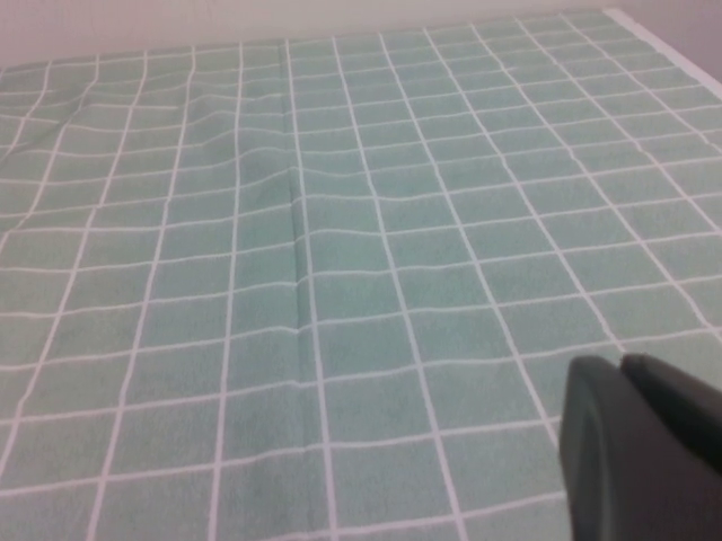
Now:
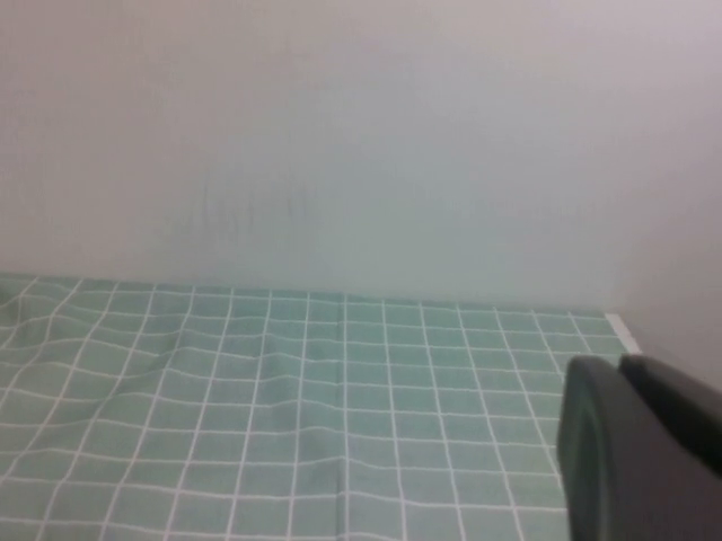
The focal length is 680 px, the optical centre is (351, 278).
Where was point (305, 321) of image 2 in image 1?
[239, 69]
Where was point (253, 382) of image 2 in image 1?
[178, 127]
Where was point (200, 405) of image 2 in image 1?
[112, 155]
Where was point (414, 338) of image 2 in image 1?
[375, 63]
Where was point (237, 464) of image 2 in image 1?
[163, 200]
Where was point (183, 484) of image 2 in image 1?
[93, 223]
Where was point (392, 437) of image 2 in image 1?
[357, 148]
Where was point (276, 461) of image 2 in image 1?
[213, 189]
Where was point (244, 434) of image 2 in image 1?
[170, 172]
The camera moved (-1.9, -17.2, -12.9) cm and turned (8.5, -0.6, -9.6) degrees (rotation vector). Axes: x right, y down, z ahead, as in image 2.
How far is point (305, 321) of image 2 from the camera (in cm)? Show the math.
Match in image 1: (239, 69)
Lens distortion: small
Corrected for the turn = (239, 69) rotated by (-8.5, 0.6, 9.6) degrees = (277, 161)
Parallax in y = 161 - 321 = -160 px
Pixels from centre = 161 - 278 = -117 px
Depth = (focal length × move down - pixels from centre × move ahead) / parallax = (680 × (-17.2) - (-117) × (-12.9)) / (-160) = (-11696 - 1509.3) / (-160) = -13205.3 / (-160) = 82.5 cm
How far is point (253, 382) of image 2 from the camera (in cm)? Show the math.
Match in image 1: (178, 127)
Lens distortion: small
Corrected for the turn = (178, 127) rotated by (-8.5, 0.6, 9.6) degrees = (208, 205)
Parallax in y = 205 - 382 = -177 px
Pixels from centre = 205 - 278 = -73 px
Depth = (focal length × move down - pixels from centre × move ahead) / parallax = (680 × (-17.2) - (-73) × (-12.9)) / (-177) = (-11696 - 941.7) / (-177) = -12637.7 / (-177) = 71.4 cm
